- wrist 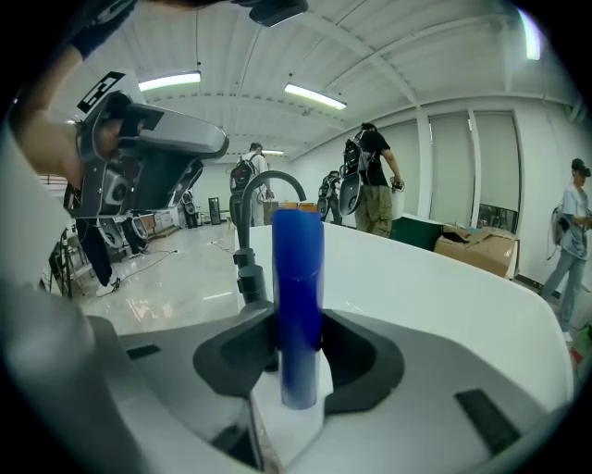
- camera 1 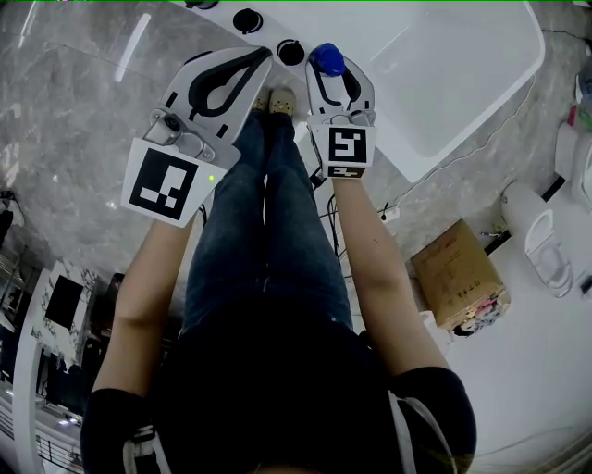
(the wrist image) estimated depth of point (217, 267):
1.73 metres
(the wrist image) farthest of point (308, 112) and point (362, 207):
point (308, 112)
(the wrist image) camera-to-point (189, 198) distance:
4.33 metres
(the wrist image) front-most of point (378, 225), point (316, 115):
point (378, 225)
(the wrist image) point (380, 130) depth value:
2.61 metres
